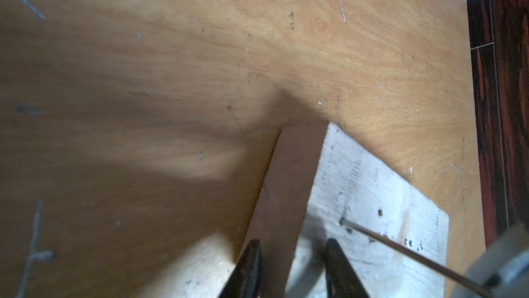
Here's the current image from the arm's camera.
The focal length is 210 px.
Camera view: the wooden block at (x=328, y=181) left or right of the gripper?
Right.

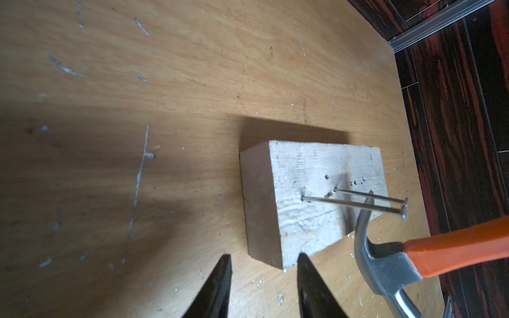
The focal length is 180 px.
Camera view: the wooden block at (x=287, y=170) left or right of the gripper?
Right.

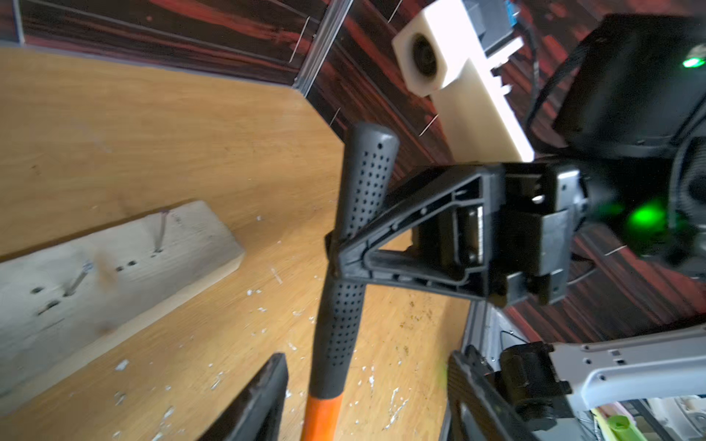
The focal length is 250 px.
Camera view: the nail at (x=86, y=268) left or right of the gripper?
Left.

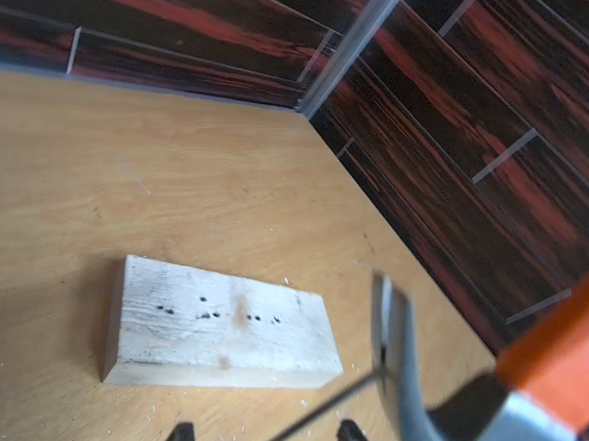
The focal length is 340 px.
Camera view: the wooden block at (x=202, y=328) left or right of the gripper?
Left.

